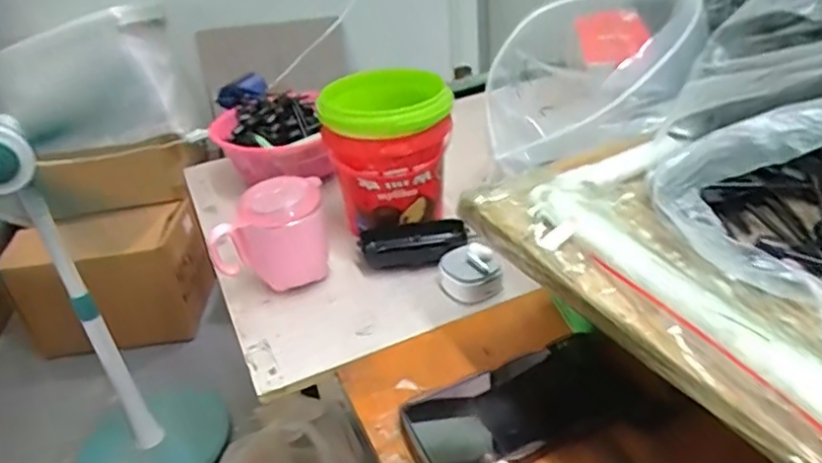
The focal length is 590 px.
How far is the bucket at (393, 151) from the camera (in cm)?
63.9
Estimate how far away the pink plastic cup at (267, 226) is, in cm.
57.8
